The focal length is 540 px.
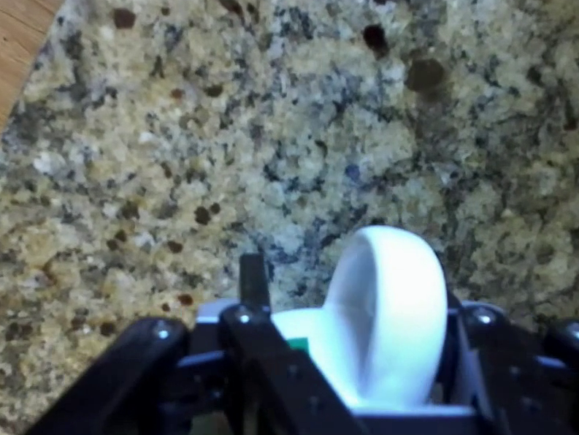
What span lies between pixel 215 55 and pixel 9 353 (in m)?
0.153

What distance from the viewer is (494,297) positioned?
214 mm

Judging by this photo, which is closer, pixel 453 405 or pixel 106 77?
pixel 453 405

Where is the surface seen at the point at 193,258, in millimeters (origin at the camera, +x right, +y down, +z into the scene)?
(-38, 16, 208)

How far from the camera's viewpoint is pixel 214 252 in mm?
207

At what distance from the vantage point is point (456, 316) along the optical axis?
0.432 feet

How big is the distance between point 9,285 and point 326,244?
0.129 meters

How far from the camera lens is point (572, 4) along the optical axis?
0.585ft

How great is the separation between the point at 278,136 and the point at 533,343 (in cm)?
10.5

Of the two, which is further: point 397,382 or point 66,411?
point 397,382

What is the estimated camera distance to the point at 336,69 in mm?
185

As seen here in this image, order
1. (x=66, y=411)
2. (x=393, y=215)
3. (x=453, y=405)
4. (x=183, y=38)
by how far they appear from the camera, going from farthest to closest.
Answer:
(x=393, y=215) > (x=183, y=38) > (x=453, y=405) > (x=66, y=411)

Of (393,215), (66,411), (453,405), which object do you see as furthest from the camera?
(393,215)

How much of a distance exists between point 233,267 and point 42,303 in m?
0.081

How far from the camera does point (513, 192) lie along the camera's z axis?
199 millimetres

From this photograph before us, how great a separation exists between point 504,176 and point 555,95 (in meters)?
0.030

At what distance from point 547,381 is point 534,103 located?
0.116 m

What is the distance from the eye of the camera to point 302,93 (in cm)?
18.7

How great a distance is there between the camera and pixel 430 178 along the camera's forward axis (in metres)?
0.198

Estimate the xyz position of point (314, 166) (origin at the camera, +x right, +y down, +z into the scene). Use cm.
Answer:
(0.9, -1.8, 19.6)

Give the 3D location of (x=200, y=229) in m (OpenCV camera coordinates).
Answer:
(-0.034, 0.005, 0.204)

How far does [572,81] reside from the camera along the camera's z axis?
0.186 meters
